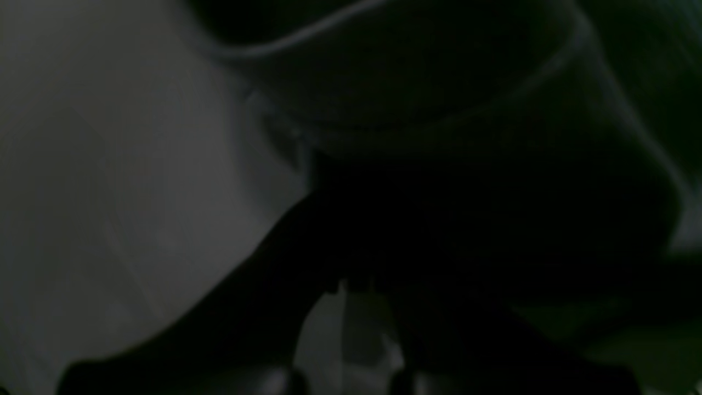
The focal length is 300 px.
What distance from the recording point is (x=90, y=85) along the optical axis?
0.589 ft

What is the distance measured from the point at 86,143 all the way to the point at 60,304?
102 millimetres

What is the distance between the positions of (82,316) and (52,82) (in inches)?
5.80

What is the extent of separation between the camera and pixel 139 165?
174mm

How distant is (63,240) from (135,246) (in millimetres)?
53

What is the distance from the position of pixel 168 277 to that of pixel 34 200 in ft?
0.355

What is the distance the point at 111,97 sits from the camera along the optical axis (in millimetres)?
177

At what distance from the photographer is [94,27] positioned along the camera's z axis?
0.588 feet

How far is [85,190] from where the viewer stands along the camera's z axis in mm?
180

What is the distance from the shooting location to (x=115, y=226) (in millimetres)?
176

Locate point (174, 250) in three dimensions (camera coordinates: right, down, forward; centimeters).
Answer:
(-10.4, 2.9, 17.0)

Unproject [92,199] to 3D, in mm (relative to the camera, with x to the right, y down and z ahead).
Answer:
(-161, -1, 179)

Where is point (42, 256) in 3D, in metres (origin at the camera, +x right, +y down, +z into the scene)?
(-0.199, 0.035, 0.185)

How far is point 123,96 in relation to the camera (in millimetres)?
176

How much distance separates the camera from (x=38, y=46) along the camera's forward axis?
0.184 metres

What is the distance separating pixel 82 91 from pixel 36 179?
0.064 meters

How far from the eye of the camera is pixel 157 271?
0.172 meters

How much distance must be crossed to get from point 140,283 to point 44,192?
89 mm
